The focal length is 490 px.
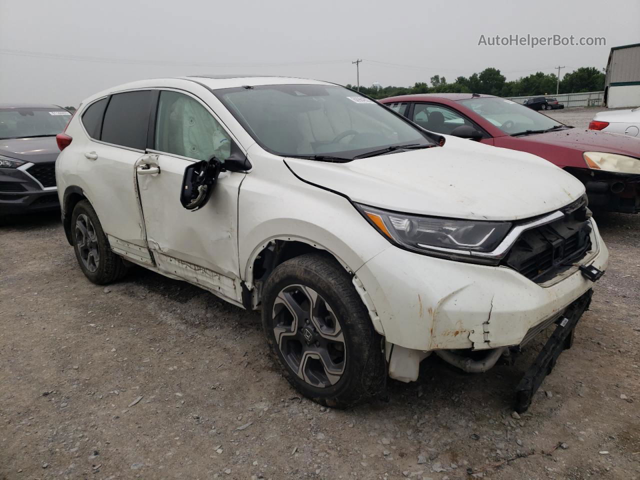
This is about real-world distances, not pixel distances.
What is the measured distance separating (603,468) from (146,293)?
3582mm

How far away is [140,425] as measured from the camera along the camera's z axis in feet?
8.48

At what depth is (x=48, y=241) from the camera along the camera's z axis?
6.29m

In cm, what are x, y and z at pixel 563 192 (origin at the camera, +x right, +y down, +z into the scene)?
(130, -25, 262)

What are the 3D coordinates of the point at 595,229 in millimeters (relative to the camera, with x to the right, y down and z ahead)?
(1654, -61, 2939)

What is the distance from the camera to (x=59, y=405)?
279 cm

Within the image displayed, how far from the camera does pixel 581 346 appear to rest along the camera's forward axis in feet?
10.2

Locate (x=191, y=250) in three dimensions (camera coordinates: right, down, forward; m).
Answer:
(-0.84, 0.07, 3.21)

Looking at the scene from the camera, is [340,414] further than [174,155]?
No

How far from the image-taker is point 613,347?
3.09 metres

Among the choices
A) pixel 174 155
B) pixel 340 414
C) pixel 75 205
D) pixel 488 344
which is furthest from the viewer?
pixel 75 205

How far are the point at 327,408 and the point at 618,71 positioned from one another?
91.3 feet

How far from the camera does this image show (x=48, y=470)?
7.55 ft

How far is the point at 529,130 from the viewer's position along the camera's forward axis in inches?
223

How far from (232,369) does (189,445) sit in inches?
27.5

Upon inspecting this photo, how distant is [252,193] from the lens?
8.89ft

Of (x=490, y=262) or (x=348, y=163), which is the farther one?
(x=348, y=163)

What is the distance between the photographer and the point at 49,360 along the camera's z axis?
3.30 metres

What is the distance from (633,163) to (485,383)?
3.36 meters

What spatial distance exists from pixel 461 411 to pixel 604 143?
399 cm

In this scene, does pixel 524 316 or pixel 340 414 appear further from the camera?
pixel 340 414

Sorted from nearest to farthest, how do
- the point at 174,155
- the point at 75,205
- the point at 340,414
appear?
the point at 340,414 → the point at 174,155 → the point at 75,205

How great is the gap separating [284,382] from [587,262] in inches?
70.8
